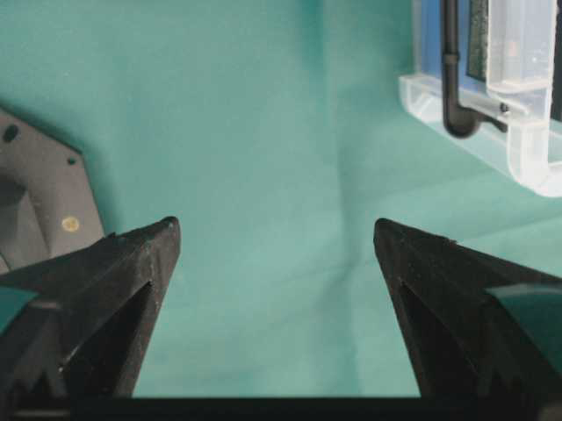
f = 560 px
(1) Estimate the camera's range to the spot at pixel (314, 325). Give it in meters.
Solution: roughly 0.492 m
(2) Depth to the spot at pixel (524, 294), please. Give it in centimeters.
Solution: roughly 9.7 cm
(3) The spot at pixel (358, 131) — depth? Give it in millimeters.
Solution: roughly 430 mm
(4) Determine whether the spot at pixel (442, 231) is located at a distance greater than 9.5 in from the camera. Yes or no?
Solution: yes
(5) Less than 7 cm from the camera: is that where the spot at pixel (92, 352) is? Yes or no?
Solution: no
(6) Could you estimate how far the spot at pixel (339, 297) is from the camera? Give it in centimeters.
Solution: roughly 48.5 cm
